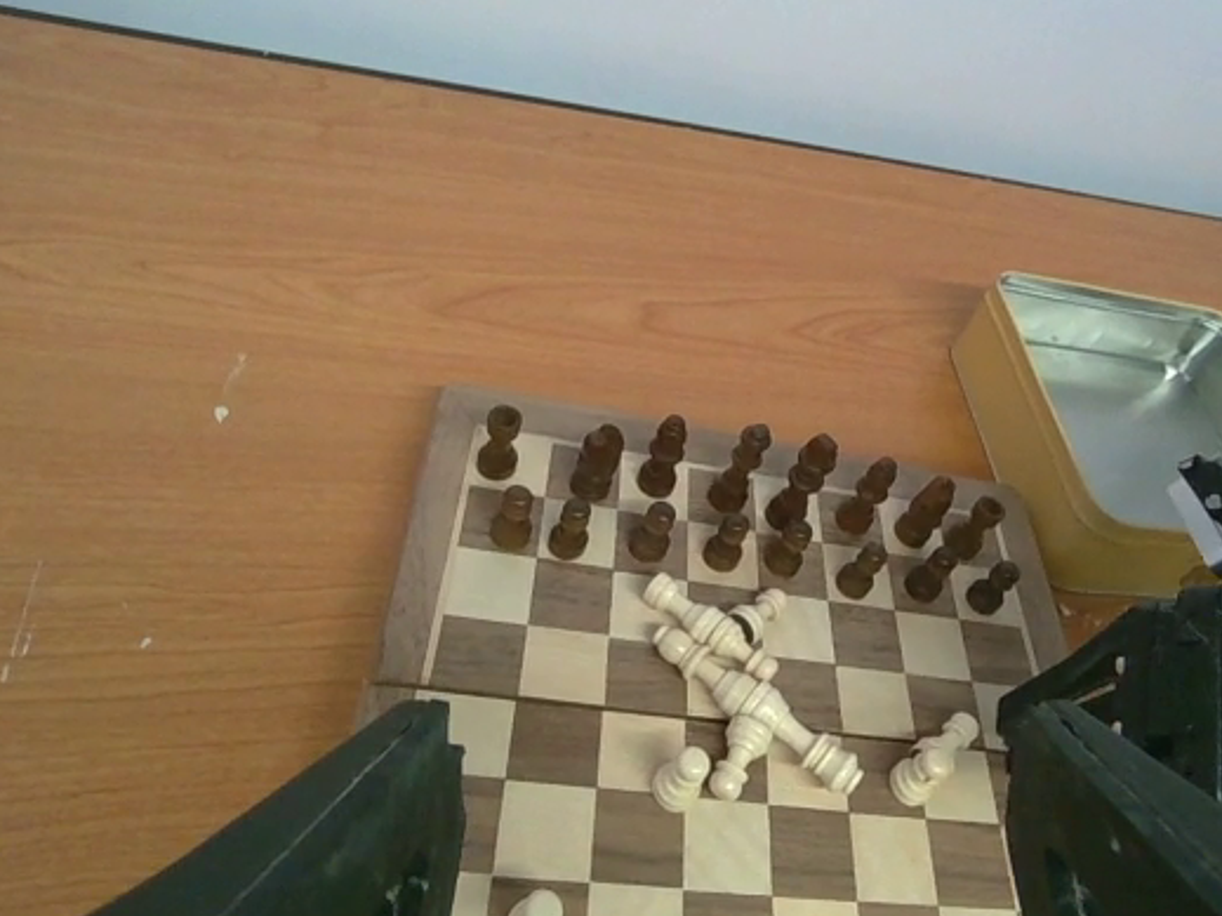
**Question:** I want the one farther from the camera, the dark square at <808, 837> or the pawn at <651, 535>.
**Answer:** The pawn sits farther back.

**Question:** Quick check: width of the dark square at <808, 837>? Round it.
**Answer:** It's about 3 cm across.

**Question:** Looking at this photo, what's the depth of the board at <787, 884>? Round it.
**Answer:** 31 cm from the camera.

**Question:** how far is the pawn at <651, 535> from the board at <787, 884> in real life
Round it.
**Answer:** About 14 cm, straight-line.

